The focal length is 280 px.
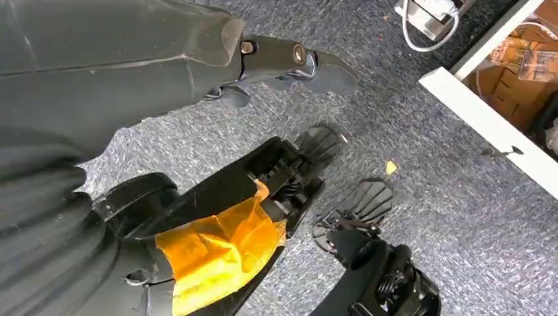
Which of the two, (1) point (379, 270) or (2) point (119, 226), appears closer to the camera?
(2) point (119, 226)

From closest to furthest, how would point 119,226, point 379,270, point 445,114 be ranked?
point 119,226
point 379,270
point 445,114

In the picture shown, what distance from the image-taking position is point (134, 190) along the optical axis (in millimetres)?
228

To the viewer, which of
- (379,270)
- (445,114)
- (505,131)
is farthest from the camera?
(445,114)

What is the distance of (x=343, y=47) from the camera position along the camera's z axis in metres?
0.679

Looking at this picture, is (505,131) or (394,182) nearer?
(505,131)

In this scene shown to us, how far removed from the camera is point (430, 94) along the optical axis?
2.127ft

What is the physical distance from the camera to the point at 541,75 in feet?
1.860

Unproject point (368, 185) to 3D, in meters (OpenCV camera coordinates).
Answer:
(0.216, 0.067, 0.716)

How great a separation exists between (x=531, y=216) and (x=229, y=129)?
774mm

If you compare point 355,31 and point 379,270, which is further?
point 355,31

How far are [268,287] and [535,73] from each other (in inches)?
33.54

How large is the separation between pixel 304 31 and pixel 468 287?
0.767m

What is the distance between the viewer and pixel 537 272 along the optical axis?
0.663 metres

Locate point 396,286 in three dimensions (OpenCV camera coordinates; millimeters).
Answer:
(118, 133, 291)

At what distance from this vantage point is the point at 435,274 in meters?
0.724

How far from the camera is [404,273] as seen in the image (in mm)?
297

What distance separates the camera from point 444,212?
0.690 m

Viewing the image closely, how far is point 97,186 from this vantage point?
3.226ft

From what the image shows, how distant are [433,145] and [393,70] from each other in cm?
20.2

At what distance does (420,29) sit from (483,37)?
0.405 feet

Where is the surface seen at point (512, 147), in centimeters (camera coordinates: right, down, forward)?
(43.4, -2.2, 52.8)

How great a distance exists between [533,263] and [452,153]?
12.87 inches
